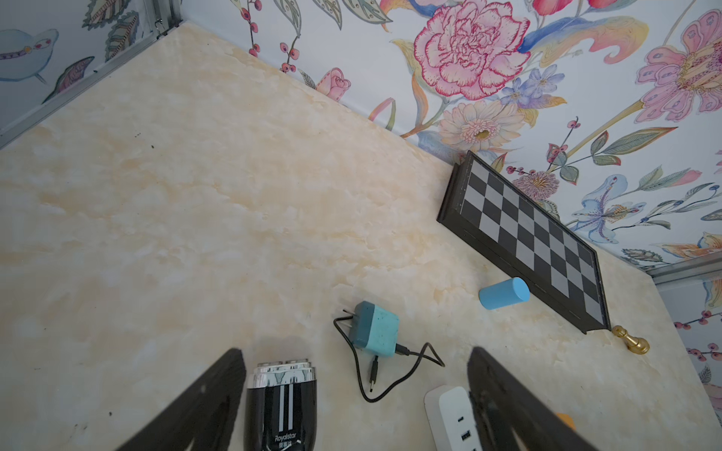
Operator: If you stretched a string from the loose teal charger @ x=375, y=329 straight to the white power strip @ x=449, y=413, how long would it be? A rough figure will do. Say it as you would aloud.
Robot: Eleven centimetres
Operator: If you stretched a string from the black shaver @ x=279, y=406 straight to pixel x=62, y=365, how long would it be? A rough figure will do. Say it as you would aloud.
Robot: Sixteen centimetres
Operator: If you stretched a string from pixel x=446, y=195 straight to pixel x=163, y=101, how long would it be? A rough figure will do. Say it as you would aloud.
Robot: Forty-two centimetres
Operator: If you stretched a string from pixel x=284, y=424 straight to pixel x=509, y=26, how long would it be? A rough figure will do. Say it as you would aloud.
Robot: Forty-nine centimetres
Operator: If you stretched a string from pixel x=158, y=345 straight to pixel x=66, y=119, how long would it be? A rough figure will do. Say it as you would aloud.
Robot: Twenty-four centimetres
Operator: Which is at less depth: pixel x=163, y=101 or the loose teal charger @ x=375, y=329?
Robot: The loose teal charger @ x=375, y=329
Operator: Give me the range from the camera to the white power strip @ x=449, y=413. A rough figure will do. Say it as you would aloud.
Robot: Twenty-five centimetres
